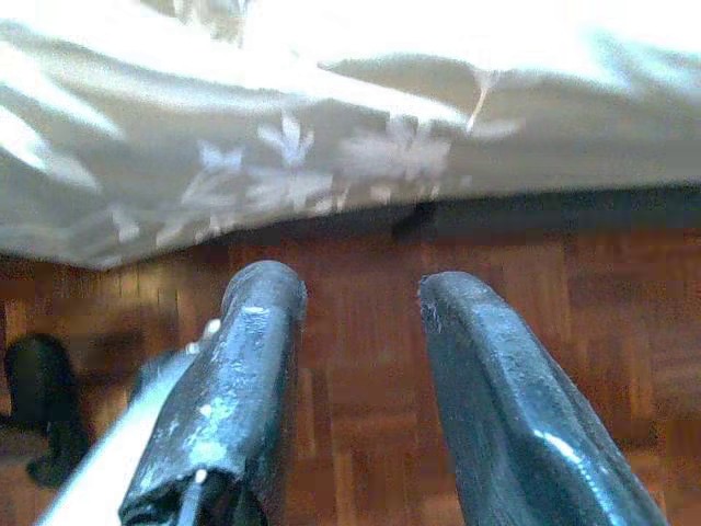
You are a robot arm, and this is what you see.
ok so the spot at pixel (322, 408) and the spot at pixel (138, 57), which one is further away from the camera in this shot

spot at pixel (322, 408)

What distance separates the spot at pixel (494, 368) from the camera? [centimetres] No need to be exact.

6

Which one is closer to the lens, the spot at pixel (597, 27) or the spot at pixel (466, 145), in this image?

spot at pixel (597, 27)

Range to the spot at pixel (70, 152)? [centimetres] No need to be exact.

22

